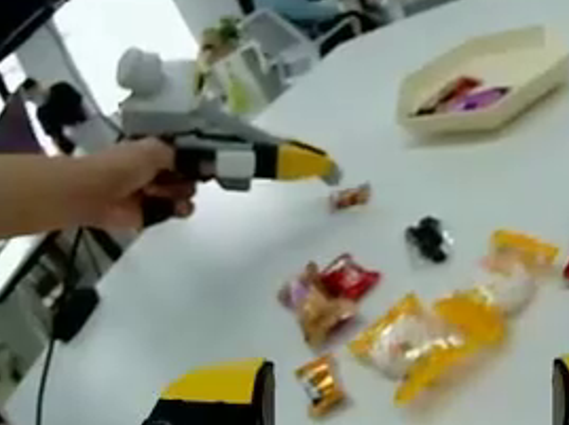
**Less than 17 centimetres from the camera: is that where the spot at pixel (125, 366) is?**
No.

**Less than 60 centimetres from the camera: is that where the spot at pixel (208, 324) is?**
Yes.

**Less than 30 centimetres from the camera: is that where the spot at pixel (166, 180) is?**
No.

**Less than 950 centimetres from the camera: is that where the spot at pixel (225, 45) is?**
Yes.

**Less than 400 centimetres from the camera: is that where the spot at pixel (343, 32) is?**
Yes.

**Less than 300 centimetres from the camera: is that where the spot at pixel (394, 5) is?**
Yes.

